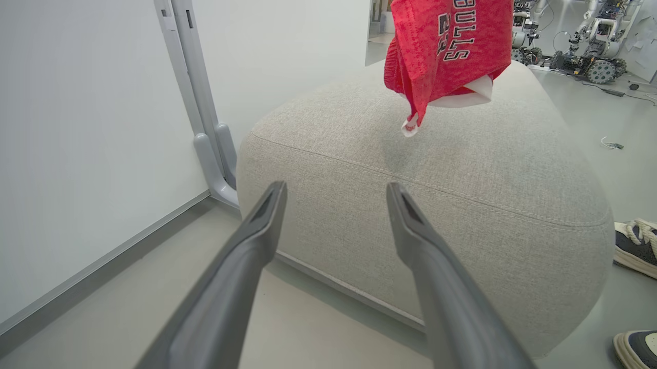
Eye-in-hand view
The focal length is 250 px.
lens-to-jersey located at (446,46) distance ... 0.259 meters
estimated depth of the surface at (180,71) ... 0.543 meters
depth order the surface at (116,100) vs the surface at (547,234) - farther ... The surface at (116,100)
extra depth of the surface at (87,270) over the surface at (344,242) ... 0.114 meters
